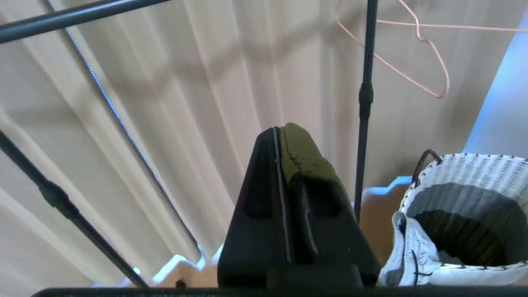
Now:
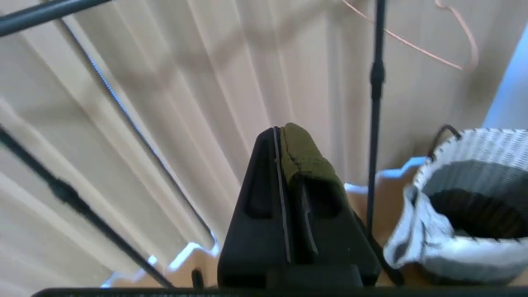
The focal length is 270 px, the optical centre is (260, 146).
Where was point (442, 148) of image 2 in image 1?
[425, 172]
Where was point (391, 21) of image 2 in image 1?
[380, 47]
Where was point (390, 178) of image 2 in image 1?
[377, 195]
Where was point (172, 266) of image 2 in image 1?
[156, 278]
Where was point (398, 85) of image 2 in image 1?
[384, 106]
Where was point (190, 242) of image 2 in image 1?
[175, 255]
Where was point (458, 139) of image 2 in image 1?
[439, 163]
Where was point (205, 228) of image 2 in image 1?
[192, 241]
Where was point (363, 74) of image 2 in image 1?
[352, 94]
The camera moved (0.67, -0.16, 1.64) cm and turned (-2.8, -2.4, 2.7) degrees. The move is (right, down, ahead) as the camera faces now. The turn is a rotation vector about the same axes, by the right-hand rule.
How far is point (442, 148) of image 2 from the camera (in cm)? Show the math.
In image 1: (425, 172)
Lens distortion: small
Without the rotation = (425, 172) rotated by (2.8, 2.4, -2.7) degrees = (441, 151)
Shift in y = 151 − 148 = 3 px, too small to triangulate
Estimated depth ≈ 83.8 cm
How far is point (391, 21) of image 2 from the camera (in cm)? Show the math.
In image 1: (380, 47)
Lens distortion: small
Without the rotation = (380, 47) rotated by (2.8, 2.4, -2.7) degrees = (391, 24)
Shift in y = 24 − 21 = 3 px, too small to triangulate
Estimated depth ≈ 81.5 cm
